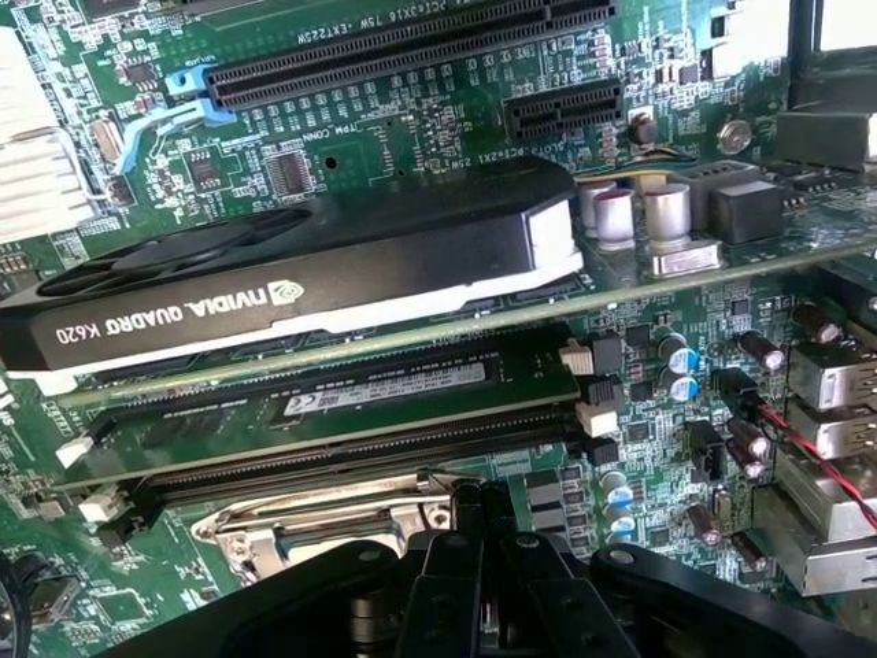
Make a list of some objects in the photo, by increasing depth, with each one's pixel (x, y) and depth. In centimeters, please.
- black graphics card: [347, 262], 7.2 cm
- silver cylindrical capacitor: [668, 210], 7.9 cm
- silver cylindrical capacitor: [613, 209], 8.3 cm
- silver cylindrical capacitor: [587, 192], 9.2 cm
- black PCIe slot: [361, 56], 11.5 cm
- black PCIe slot: [581, 106], 12.0 cm
- green motherboard: [103, 67], 12.5 cm
- white plastic connector: [577, 358], 13.5 cm
- silver cylindrical capacitor: [768, 355], 14.5 cm
- white plastic connector: [598, 421], 14.5 cm
- silver cylindrical capacitor: [811, 318], 14.6 cm
- white plastic connector: [71, 451], 14.6 cm
- silver cylindrical capacitor: [673, 350], 14.9 cm
- white plastic connector: [107, 502], 15.8 cm
- silver cylindrical capacitor: [748, 436], 15.9 cm
- silver cylindrical capacitor: [750, 466], 16.0 cm
- black PCIe slot: [393, 453], 16.8 cm
- silver cylindrical capacitor: [614, 484], 17.0 cm
- silver cylindrical capacitor: [621, 520], 17.3 cm
- silver cylindrical capacitor: [699, 516], 17.9 cm

